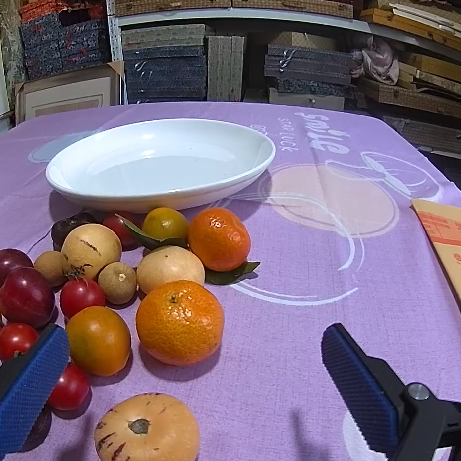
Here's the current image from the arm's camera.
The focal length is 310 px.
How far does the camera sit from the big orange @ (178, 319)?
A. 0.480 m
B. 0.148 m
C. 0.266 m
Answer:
B
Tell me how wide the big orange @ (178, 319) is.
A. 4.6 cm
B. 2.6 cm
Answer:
A
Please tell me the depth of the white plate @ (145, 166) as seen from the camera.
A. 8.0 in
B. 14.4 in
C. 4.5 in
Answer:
B
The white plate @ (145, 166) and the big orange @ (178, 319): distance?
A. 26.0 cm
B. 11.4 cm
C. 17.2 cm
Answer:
A
